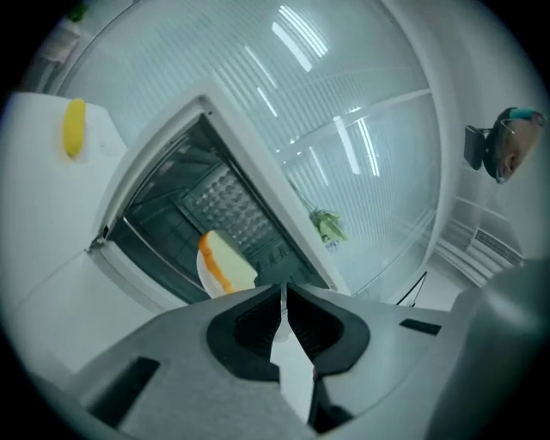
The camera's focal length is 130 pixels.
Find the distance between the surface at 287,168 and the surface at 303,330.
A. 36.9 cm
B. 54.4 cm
A. 36.9 cm
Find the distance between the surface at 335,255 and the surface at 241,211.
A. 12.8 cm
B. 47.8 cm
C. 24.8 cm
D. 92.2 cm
B. 47.8 cm
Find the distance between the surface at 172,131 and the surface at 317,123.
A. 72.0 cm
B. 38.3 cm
B. 38.3 cm
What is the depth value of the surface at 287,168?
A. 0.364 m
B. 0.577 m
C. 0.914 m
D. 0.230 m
A. 0.364 m
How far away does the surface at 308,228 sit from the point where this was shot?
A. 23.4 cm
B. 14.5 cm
B. 14.5 cm
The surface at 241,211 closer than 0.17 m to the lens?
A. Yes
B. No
B. No
